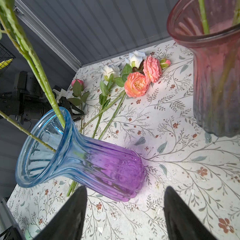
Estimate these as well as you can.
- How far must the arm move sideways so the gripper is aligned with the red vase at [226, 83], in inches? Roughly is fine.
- Right by 5 in.
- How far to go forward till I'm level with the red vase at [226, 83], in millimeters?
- 99 mm.
